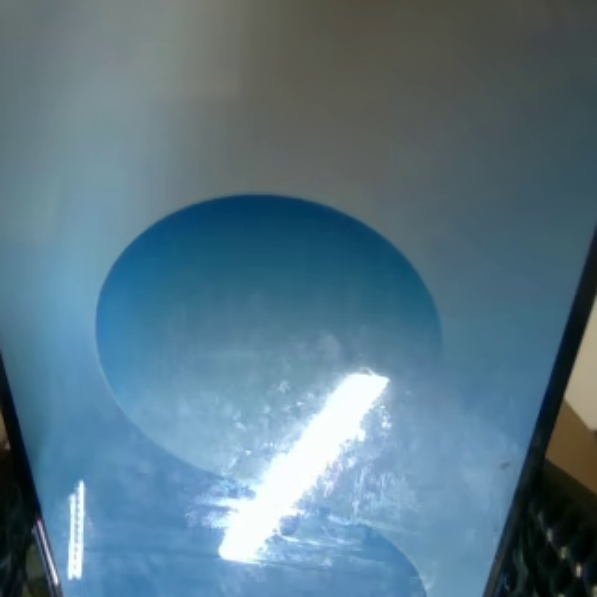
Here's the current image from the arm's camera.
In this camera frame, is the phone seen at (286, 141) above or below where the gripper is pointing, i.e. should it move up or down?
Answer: It has to go up to point at the phone.
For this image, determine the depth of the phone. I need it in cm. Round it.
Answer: Somewhere near 7 cm.
